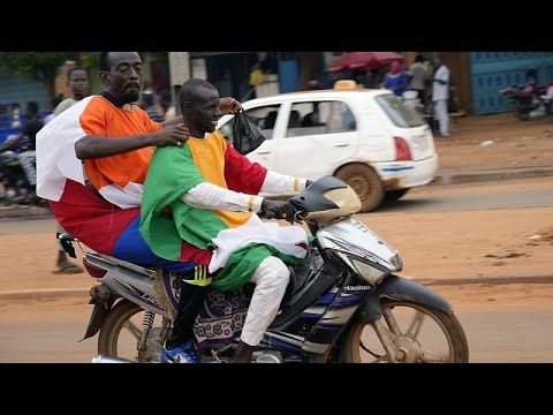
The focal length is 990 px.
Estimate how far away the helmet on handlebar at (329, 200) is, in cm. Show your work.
Opposite edges: (297, 216), (353, 189)
True size ≈ 32.7 cm
Size in pixels = sqrt((353 - 297)^2 + (216 - 189)^2) = 62 px
Depth = focal length * true size / size in pixels = 990 * 32.7 / 62 = 522.1 cm
